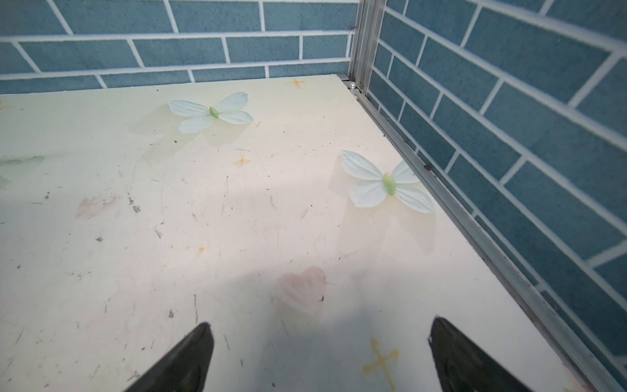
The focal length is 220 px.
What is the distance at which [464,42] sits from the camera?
24.8 cm

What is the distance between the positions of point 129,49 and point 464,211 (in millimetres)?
513

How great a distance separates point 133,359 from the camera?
0.432 ft

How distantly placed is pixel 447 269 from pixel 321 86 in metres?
0.311

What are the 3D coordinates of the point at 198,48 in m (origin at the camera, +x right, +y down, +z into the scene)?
(-0.189, -0.230, 0.344)

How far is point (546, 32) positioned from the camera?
182 mm

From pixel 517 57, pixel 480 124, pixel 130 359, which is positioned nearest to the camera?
pixel 130 359

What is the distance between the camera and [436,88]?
0.296 m

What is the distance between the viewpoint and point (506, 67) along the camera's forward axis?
8.40 inches

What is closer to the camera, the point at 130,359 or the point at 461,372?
the point at 461,372

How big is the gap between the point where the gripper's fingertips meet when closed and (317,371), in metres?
0.060

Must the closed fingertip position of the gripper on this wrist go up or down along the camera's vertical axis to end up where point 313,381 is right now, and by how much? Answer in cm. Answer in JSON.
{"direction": "down", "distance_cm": 4.8}

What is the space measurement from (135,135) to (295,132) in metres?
0.185

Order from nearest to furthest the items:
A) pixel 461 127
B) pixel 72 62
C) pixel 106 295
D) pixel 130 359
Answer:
pixel 130 359 < pixel 106 295 < pixel 461 127 < pixel 72 62

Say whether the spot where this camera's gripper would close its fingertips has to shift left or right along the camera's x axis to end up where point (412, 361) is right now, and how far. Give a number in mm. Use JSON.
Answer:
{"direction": "right", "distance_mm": 61}

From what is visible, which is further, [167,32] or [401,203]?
[167,32]

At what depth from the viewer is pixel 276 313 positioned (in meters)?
0.153

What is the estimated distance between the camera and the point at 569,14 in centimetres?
16.8

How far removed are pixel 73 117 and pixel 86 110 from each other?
0.016m

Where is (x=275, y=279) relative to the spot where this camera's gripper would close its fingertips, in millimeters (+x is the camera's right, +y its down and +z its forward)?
(-32, 2, 72)

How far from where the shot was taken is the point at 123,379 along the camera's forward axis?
12.6cm

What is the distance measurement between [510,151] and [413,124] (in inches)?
5.90

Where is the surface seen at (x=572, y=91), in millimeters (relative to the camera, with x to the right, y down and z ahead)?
(200, -85, 174)

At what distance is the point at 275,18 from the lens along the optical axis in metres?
0.349

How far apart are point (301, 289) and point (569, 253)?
9.35 inches

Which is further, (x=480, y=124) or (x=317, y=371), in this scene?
(x=480, y=124)

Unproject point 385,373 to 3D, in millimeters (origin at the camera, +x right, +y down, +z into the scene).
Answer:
(41, 98, 137)
